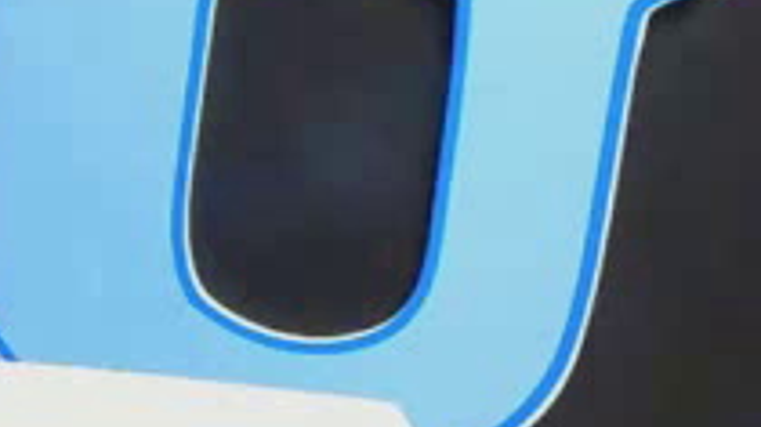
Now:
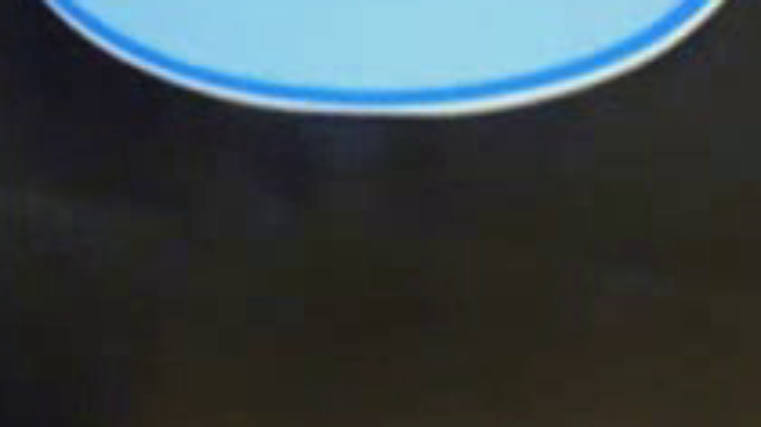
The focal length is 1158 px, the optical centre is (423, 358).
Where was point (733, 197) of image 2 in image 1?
out of view
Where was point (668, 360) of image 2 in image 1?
out of view
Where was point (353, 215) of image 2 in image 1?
out of view
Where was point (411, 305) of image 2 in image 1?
out of view
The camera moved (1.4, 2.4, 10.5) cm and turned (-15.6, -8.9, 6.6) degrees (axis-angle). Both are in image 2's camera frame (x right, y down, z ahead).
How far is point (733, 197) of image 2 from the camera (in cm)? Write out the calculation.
Same point in image 1: out of view, so can't triangulate
Estimated depth: about 40.4 cm
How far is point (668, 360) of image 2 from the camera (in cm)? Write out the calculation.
Same point in image 1: out of view, so can't triangulate
Estimated depth: about 46.0 cm
